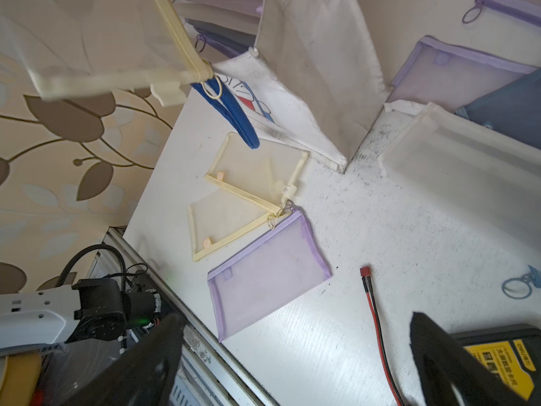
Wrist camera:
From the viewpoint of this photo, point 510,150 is 9.4 inches away.
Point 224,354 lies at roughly 15.9 inches from the camera.
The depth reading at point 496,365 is 8.1 inches.
